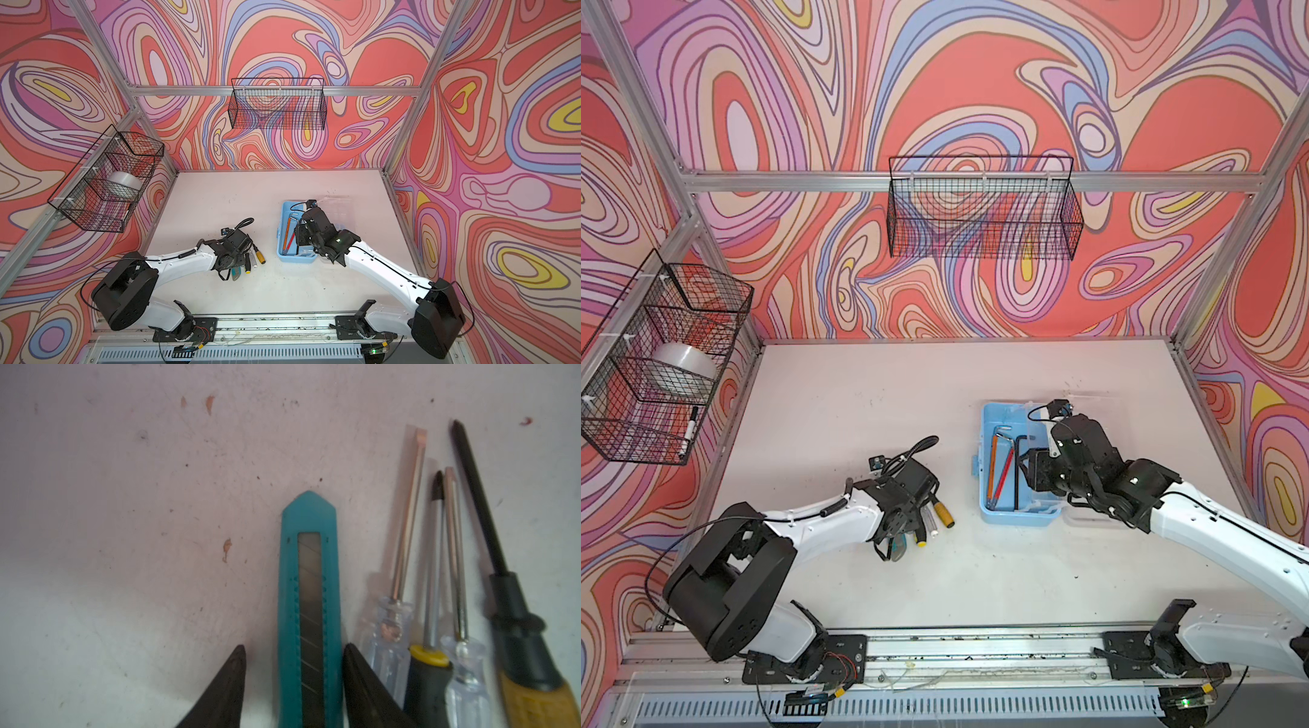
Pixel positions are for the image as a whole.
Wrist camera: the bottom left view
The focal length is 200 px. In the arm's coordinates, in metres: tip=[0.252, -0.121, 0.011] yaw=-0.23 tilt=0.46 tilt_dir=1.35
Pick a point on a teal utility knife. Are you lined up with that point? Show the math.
Teal utility knife: pixel (309, 568)
Spot straight below the gripper: (291, 660)
Error right in the picture ≈ 0.008 m
Error up in the picture ≈ 0.040 m
Picture right, in the arm's axes = (cos(yaw), sin(yaw)) = (cos(-0.23), sin(-0.23)) = (0.974, -0.228)
Picture up, in the arm's axes = (-sin(yaw), cos(yaw)) = (0.228, 0.974)
Move = error right × picture right + error up × picture up = 0.008 × (0.974, -0.228) + 0.040 × (0.228, 0.974) = (0.017, 0.037) m
Target = tip + move = (0.252, -0.121) + (0.017, 0.037) = (0.269, -0.084) m
Distance to move = √(0.017² + 0.037²) = 0.041 m
Lined up (within 0.02 m)? 0.041 ≥ 0.02, so no
